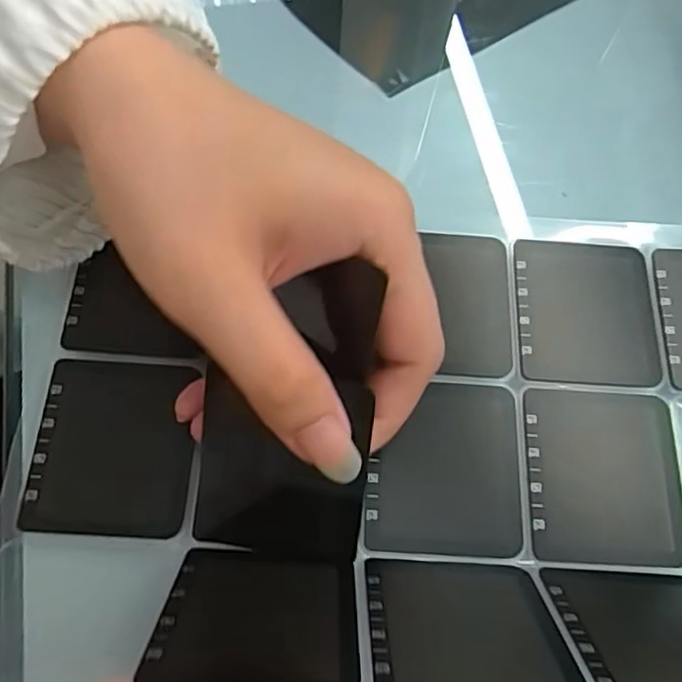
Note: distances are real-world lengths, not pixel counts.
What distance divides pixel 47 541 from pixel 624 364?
0.652ft

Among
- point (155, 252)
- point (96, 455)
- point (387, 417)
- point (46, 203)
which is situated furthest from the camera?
point (46, 203)

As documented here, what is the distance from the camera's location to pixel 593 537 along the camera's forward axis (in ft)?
0.635

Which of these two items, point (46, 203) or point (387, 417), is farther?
point (46, 203)

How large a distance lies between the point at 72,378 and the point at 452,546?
0.444 feet

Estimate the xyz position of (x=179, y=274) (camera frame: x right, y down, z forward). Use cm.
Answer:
(-3.8, -1.6, 14.3)

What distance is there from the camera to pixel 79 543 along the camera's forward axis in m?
0.187

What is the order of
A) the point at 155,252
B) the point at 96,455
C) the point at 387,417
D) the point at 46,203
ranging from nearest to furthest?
1. the point at 155,252
2. the point at 387,417
3. the point at 96,455
4. the point at 46,203

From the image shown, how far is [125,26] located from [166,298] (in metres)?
0.073

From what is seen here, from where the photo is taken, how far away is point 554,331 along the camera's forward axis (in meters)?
0.221

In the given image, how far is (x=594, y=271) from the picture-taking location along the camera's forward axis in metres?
0.231

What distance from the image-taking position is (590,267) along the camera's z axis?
0.761 ft

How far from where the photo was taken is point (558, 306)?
22.5cm

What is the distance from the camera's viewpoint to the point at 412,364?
0.169m

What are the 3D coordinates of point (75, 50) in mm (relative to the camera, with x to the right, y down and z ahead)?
(-65, -71, 150)

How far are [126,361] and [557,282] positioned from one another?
0.158 metres

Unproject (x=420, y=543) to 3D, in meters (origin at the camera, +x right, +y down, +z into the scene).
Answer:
(0.025, 0.063, 0.191)

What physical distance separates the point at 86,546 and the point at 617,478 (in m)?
0.170

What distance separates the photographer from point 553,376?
214mm

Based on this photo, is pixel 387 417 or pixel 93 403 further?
pixel 93 403

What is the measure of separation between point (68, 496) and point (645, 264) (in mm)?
218

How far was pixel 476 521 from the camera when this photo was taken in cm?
19.5

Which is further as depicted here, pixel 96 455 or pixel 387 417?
pixel 96 455
